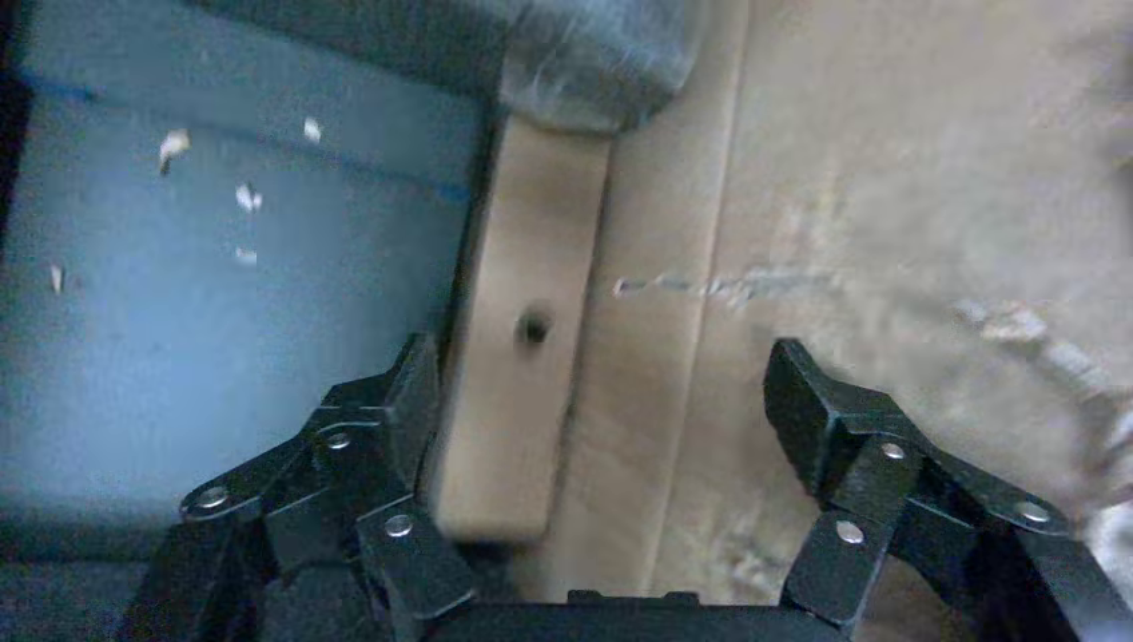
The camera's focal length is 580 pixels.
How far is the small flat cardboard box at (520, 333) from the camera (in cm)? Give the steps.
Real size ≈ 5.4 cm
Opposite edges: (462, 324), (577, 343)
Size in pixels = √((577 − 462)² + (343 − 324)²) = 117 px
Distance from the camera = focal length × real size ÷ size in pixels = 580 × 5.4 ÷ 117 = 26.8 cm
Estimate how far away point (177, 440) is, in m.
0.25
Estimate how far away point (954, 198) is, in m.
0.13
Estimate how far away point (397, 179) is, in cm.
26.3
